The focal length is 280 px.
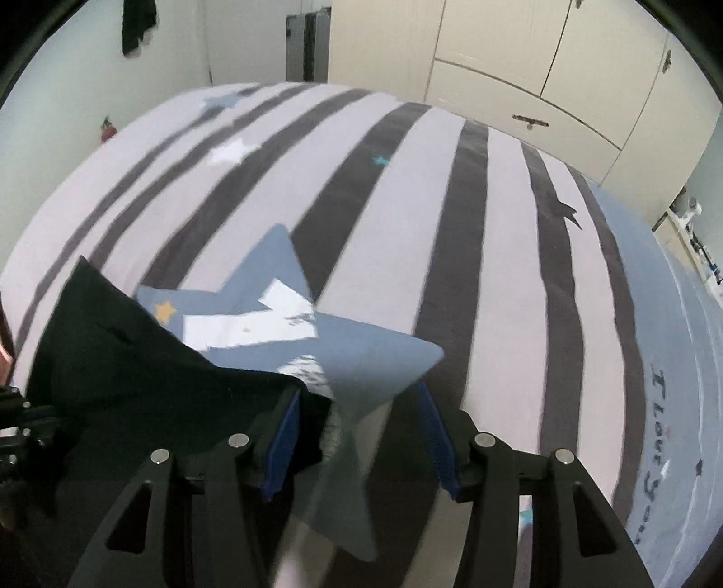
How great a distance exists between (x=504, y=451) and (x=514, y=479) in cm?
1.3

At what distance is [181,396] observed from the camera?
0.380 feet

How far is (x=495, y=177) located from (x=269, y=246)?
0.233m

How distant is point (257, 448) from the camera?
0.234 feet

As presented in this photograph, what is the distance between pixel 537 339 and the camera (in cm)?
15.8

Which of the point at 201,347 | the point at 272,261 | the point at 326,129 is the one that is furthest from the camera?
the point at 326,129

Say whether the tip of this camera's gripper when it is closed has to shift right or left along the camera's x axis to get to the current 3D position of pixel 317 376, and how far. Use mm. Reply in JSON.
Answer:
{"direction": "left", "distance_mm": 23}

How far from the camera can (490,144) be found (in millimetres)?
289

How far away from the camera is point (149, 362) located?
0.396ft

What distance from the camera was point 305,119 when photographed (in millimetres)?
277

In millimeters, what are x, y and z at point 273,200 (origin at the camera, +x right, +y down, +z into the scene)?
(-68, -88, 199)

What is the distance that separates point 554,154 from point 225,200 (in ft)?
3.594

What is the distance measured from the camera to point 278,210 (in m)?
0.194

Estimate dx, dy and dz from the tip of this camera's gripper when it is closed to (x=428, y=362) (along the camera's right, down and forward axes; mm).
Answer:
(35, -10, 17)

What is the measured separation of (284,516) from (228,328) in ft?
0.348

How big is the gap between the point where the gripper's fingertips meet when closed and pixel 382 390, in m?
0.014

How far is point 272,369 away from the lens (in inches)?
5.48

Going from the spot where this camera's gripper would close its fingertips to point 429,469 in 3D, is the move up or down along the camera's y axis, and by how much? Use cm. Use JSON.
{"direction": "down", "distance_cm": 4.1}

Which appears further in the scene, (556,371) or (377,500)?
(556,371)

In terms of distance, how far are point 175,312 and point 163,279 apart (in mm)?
33

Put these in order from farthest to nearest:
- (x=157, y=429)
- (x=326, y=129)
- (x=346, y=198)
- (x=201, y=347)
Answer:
(x=326, y=129), (x=346, y=198), (x=201, y=347), (x=157, y=429)

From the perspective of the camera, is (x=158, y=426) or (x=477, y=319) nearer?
(x=158, y=426)

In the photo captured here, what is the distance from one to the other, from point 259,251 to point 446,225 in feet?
0.450

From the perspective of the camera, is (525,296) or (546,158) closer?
(525,296)

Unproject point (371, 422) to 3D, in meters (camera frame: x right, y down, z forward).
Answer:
(0.005, 0.054, 0.130)

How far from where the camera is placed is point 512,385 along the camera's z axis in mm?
142

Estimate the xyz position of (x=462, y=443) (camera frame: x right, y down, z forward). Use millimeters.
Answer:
(32, 41, 77)
